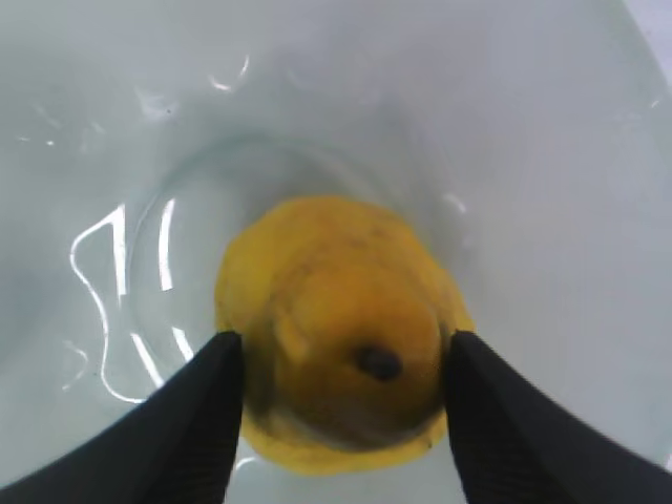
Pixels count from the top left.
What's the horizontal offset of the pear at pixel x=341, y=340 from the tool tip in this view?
Left: 0.1 centimeters.
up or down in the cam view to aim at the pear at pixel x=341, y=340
Up.
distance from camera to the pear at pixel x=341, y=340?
10.2 centimeters.
